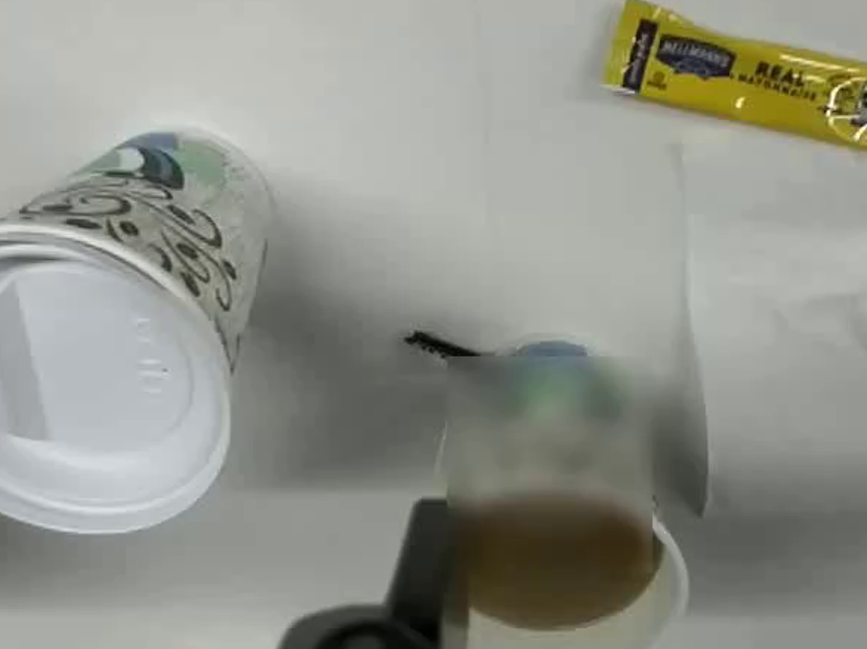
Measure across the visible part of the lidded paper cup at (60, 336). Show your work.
Physical size ~ 11.0 cm
Opposite edges: (26, 524), (94, 159)
Size in the image = sqrt((94 - 26)**2 + (524 - 159)**2) = 371 px
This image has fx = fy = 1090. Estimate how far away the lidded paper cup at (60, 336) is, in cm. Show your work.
Distance = focal length * physical size / size in the image = 1090 * 11.0 / 371 = 32.3 cm
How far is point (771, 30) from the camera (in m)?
0.354
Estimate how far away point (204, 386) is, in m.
0.295
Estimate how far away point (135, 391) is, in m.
0.300
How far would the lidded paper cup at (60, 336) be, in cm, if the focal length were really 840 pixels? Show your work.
Distance = focal length * physical size / size in the image = 840 * 11.0 / 371 = 24.9 cm
